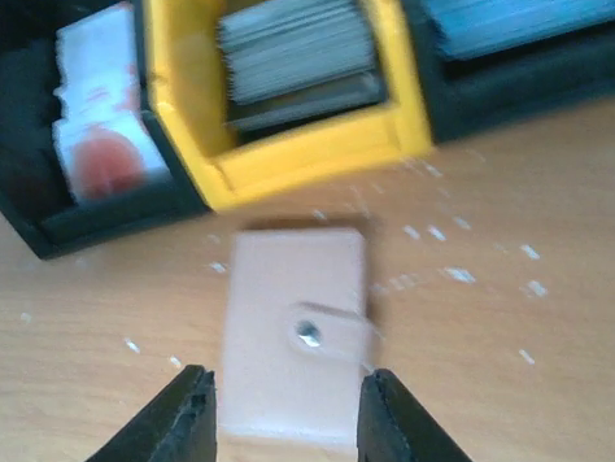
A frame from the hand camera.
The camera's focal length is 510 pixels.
The z-distance from the camera to the spot at (158, 114) is 9.6 inches.
The estimated depth of the spot at (566, 423) from the camera is 9.1 inches.
Taking depth into account, the spot at (158, 114) and the spot at (265, 30) are 3.9 inches apart.
The real-world distance between the spot at (613, 92) and the spot at (363, 322) is approximately 6.0 inches.
The estimated depth of the spot at (613, 48) from the camera is 8.6 inches.
Of the spot at (363, 322) and the spot at (265, 30), the one with the larger depth is the spot at (265, 30).
The estimated depth of the spot at (613, 92) from the camera is 8.9 inches.
